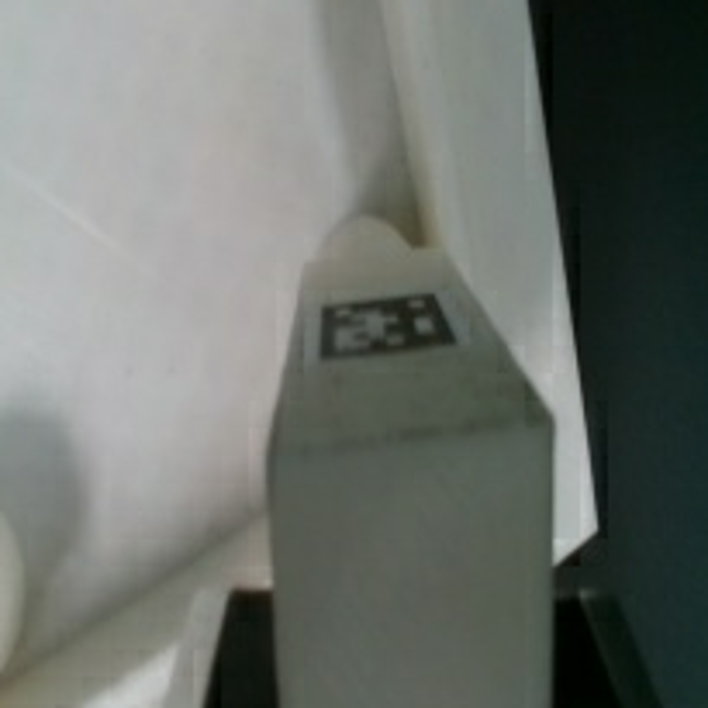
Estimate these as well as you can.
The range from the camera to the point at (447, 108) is 12 centimeters.
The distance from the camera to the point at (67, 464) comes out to 15 centimeters.
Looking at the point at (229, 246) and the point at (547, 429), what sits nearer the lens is the point at (547, 429).
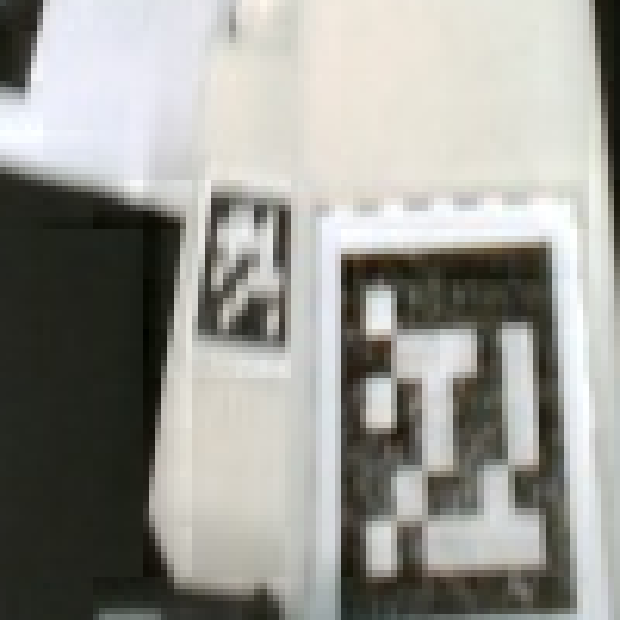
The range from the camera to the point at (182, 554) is 20 centimeters.
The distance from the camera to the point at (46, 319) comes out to 24 centimeters.
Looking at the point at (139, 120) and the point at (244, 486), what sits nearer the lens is the point at (244, 486).
